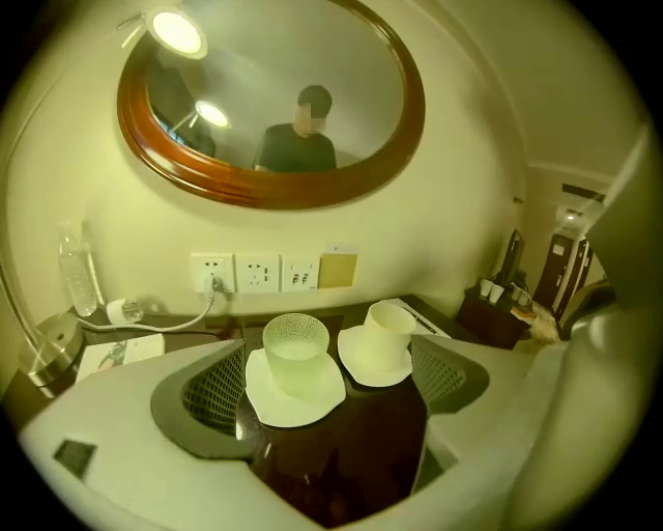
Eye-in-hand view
[request] What's the camera's distance to pixel <249, 150>? Give it in cm. Roughly is fine.
[reply] 23cm.
[request] I need to know if pixel <332, 391> is closer than 50cm to the camera. Reply YES or NO.
[reply] YES.
[request] Which sits closer to the camera, pixel <315, 176> or pixel <410, 308>, in this frame?
[reply] Pixel <315, 176>.
[request] What's the camera's distance to pixel <313, 171>? Give it in cm. Roughly is fine.
[reply] 29cm.
[request] How far would I have to move to get from pixel <218, 296> to pixel <315, 176> in a straight line? Give it in cm. Roughly is fine.
[reply] 33cm.
